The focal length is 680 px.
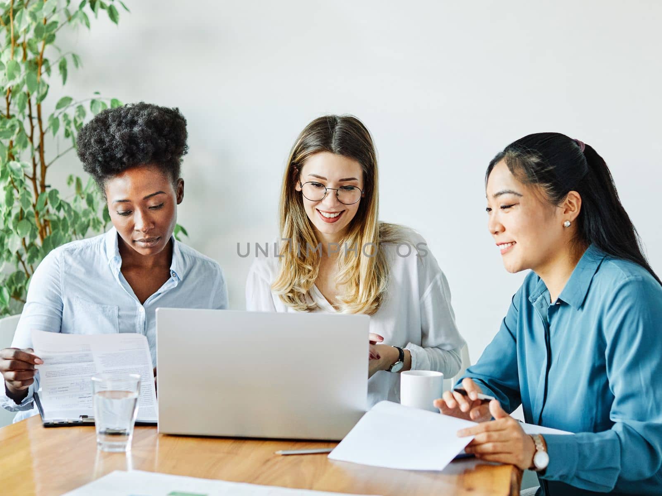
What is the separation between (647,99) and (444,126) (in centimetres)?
78

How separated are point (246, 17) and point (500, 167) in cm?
185

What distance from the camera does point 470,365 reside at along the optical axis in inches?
91.9

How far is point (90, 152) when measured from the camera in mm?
1758

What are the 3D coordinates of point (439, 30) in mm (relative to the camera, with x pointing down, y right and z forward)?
(-897, 448, 2799)

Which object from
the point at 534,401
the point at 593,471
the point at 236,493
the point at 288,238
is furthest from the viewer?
the point at 288,238

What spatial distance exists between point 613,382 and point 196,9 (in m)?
2.47

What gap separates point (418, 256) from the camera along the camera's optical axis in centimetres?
193

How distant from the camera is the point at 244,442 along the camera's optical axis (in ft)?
4.04

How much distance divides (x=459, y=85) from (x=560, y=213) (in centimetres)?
146

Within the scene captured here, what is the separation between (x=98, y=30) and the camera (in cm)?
314

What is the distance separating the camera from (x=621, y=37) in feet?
8.54

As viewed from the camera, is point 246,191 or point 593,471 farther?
point 246,191

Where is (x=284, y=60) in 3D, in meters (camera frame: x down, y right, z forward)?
(-0.82, -0.20, 2.98)

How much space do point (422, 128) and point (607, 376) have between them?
1.68 metres

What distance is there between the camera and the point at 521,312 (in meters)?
1.59

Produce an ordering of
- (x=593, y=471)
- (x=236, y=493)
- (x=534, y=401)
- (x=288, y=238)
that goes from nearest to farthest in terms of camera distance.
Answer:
(x=236, y=493), (x=593, y=471), (x=534, y=401), (x=288, y=238)

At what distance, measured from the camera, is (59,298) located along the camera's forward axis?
1.79 metres

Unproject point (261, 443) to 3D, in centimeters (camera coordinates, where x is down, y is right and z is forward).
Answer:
(35, -13, 123)

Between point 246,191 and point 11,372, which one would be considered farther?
point 246,191

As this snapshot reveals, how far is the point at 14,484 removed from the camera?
104cm

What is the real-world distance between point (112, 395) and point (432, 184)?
1.94 meters

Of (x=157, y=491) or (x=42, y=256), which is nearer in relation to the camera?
(x=157, y=491)
